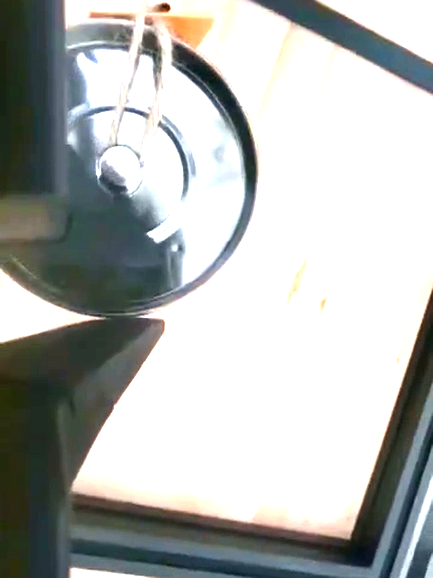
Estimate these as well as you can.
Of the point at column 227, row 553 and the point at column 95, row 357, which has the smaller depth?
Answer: The point at column 95, row 357
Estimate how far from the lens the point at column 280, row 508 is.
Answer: Approximately 9in
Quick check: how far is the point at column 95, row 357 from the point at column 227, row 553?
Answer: Approximately 7in
